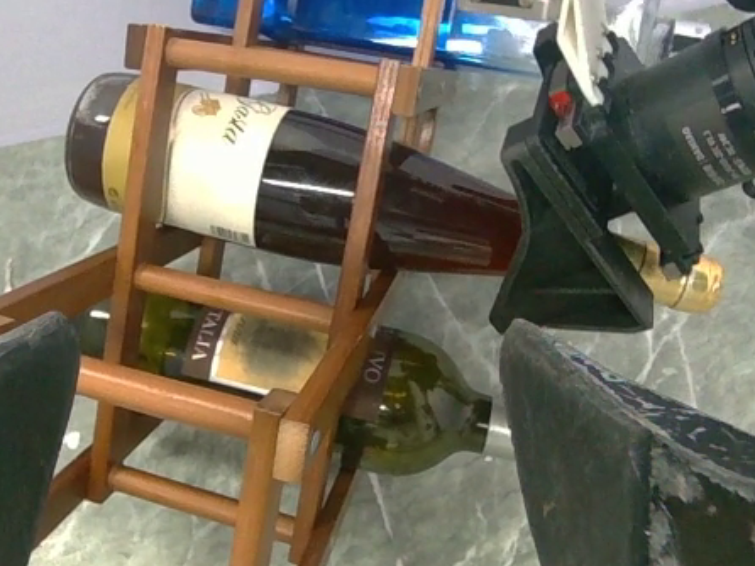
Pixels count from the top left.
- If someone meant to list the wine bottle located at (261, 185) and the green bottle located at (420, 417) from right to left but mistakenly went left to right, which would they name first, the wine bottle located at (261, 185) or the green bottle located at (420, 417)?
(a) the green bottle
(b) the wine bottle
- (b)
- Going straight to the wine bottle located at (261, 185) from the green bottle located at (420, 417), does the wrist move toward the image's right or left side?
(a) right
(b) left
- (b)
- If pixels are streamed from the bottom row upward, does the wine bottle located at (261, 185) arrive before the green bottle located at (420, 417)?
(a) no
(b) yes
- (a)
